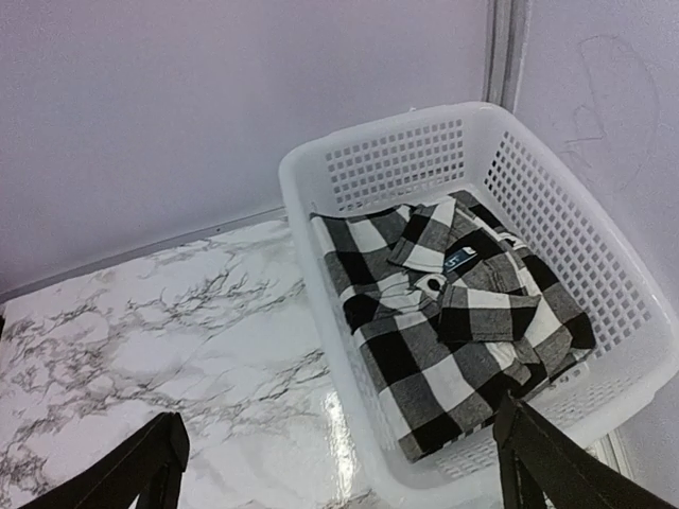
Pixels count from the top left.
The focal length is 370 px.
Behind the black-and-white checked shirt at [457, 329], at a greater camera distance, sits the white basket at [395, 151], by 94 mm.
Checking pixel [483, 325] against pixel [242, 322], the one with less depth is pixel [483, 325].
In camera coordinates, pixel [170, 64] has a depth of 304 mm.
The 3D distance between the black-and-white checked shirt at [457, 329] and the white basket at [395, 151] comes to 204 mm.
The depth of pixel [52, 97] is 288 mm.
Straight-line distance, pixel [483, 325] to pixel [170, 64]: 382 mm.
